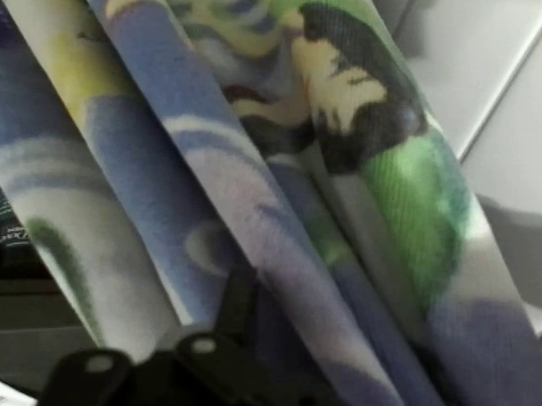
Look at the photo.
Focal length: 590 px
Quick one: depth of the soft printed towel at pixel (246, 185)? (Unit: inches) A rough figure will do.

6 inches.

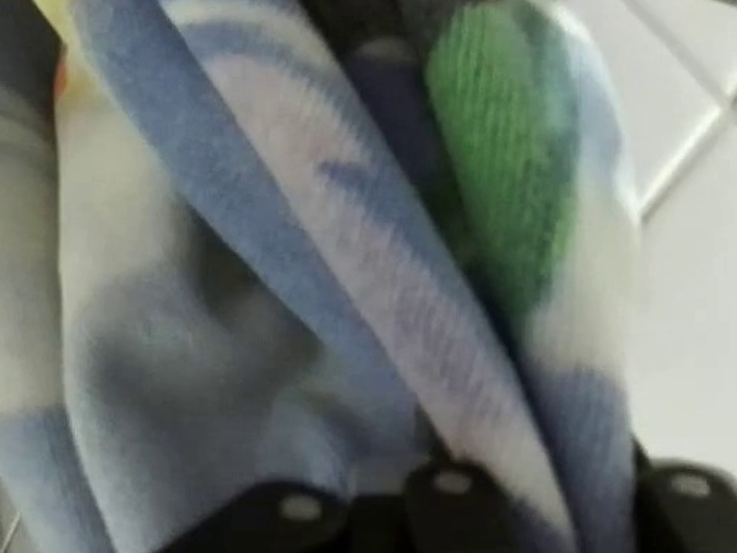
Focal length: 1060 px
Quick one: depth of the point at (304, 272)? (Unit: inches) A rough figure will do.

5 inches.

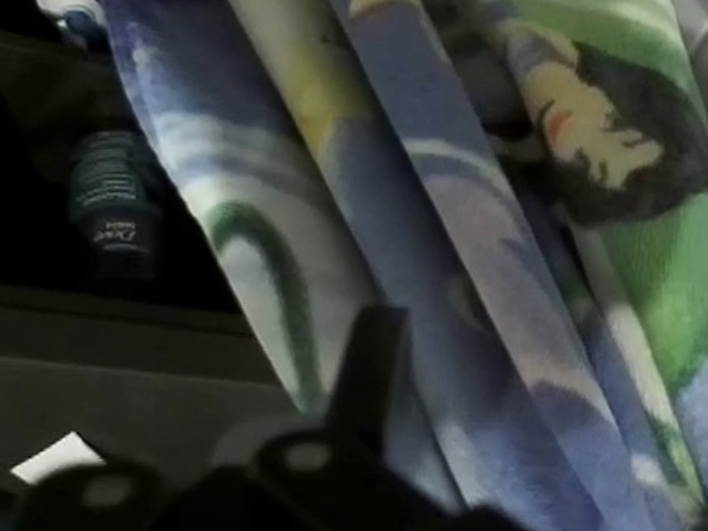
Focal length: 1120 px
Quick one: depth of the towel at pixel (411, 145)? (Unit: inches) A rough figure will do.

14 inches.

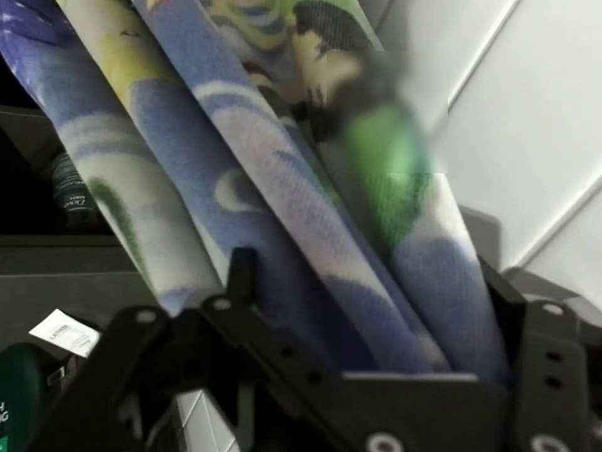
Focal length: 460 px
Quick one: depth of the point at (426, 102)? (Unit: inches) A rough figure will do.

9 inches.

